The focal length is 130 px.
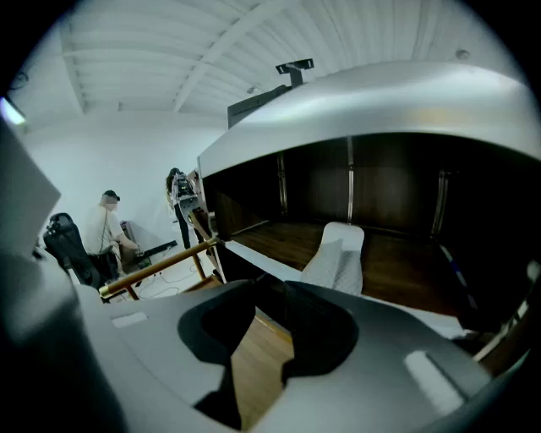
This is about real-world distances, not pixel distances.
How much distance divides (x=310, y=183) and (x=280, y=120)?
1.613 ft

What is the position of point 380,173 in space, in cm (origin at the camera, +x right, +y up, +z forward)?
(41.4, 15.8, 38.2)

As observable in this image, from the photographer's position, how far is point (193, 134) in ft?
7.663

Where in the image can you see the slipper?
[338,258]

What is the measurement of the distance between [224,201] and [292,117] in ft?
1.305

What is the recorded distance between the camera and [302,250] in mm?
331

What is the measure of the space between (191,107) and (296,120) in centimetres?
350.0

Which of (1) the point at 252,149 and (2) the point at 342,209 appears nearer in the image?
(1) the point at 252,149

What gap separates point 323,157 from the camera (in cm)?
52.0

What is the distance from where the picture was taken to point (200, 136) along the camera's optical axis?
2459 mm

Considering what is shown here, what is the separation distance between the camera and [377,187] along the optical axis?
1.320 ft

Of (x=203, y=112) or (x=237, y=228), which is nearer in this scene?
(x=237, y=228)

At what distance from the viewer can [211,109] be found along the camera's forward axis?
93.21 inches

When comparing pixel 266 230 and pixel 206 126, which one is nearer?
pixel 266 230

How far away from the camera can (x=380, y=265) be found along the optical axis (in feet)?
0.727

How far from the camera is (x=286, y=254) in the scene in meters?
0.323

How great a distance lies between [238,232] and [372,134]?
49.5 cm

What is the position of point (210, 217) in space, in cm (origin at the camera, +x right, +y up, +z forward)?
(-21.6, -0.8, 43.2)
